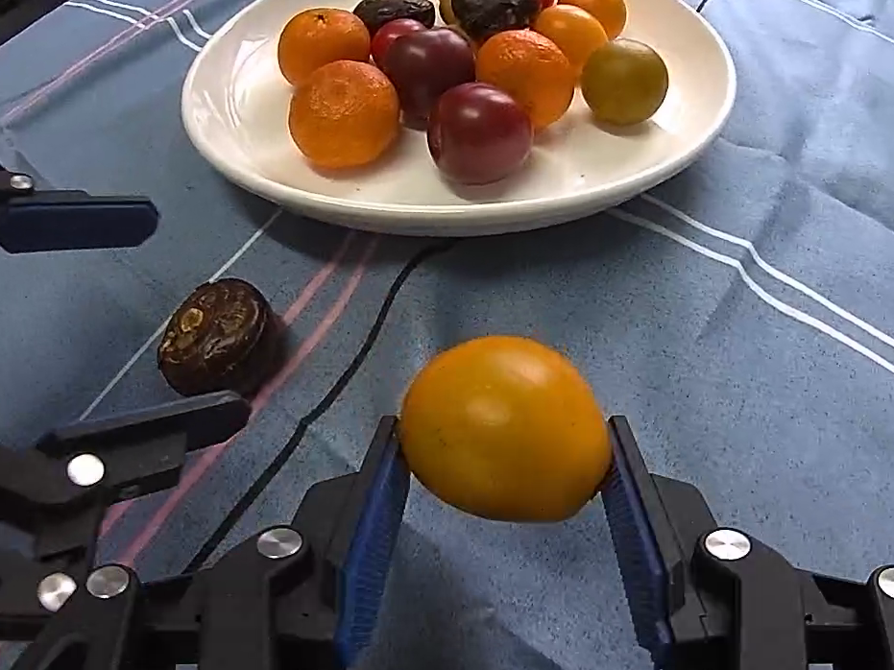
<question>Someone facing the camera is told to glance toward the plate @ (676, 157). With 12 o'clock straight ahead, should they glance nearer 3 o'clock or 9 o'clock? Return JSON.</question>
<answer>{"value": "9 o'clock"}</answer>
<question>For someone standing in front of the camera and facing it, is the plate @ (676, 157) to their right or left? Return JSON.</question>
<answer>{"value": "left"}</answer>
